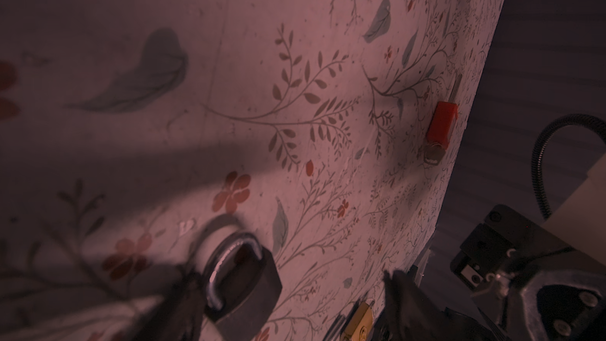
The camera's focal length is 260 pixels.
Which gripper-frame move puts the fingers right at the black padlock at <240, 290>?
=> 0.02 meters to the left; 0.01 meters down; 0.00 meters forward
